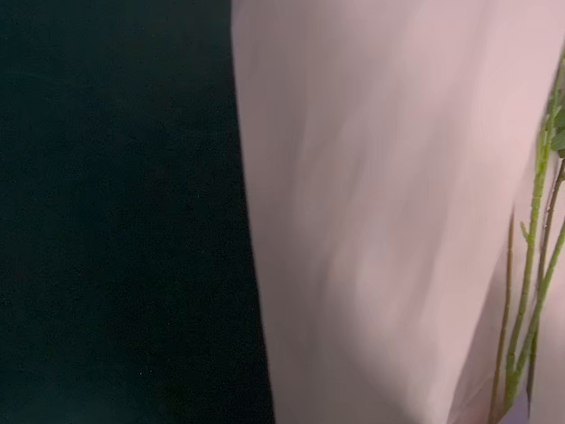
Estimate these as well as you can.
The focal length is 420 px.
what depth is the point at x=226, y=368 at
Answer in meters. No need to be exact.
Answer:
0.16 meters
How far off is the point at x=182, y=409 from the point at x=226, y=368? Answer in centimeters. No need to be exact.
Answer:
2 centimeters
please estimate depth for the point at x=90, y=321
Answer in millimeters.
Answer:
138 millimeters
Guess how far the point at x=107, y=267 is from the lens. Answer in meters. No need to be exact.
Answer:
0.14 meters
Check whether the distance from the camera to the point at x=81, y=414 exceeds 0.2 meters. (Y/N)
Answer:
N
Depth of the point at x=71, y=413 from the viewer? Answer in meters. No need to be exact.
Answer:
0.13 meters
